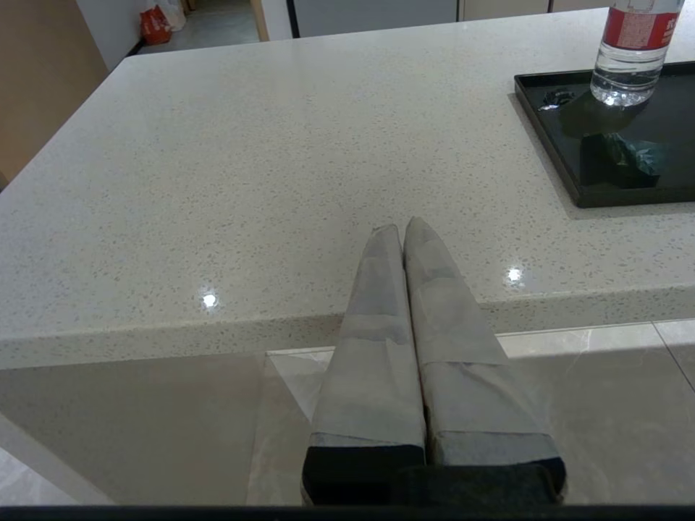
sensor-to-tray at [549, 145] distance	44.7 cm.
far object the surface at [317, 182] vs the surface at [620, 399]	The surface at [620, 399].
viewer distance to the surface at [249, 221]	42.4 cm.
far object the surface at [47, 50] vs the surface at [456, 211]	The surface at [47, 50].
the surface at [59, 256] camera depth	41.4 cm.
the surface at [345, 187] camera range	45.1 cm.
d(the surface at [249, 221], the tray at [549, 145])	29.0 cm.
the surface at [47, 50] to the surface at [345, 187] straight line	237.1 cm.
